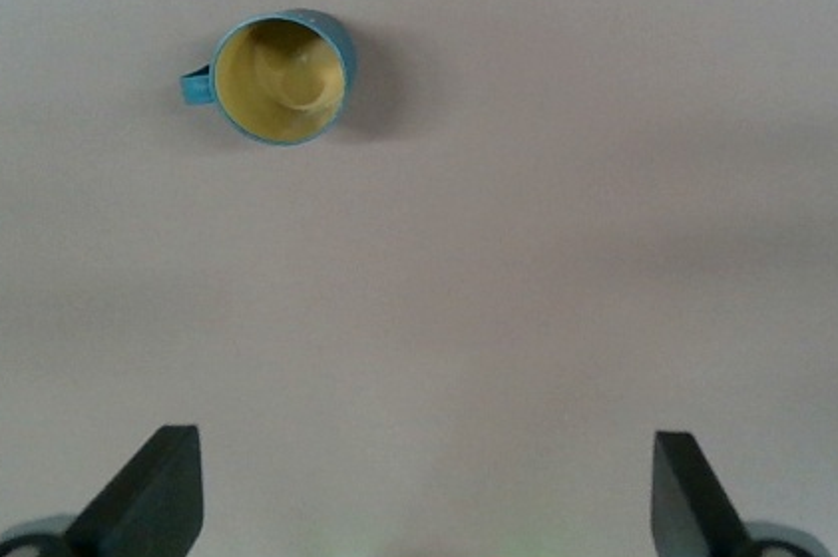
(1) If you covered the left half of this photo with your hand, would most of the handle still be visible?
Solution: no
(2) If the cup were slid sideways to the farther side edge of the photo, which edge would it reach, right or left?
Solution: right
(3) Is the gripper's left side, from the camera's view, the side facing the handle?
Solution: yes
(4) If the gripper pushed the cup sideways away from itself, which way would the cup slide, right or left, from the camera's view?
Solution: left
